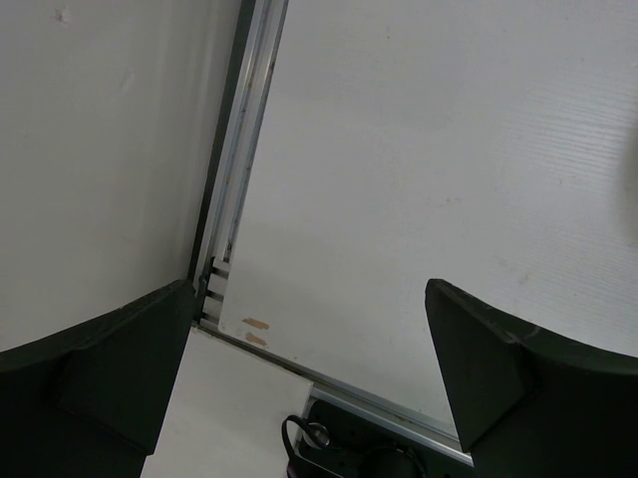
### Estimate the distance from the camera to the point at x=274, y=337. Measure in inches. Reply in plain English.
Roughly 16.8 inches.

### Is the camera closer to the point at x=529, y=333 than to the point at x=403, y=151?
yes

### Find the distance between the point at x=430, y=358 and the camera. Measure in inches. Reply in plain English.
Close to 14.9 inches.

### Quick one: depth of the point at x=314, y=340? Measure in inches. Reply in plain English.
Around 16.2 inches.

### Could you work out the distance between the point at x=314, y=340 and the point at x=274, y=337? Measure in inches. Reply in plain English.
Around 1.8 inches.

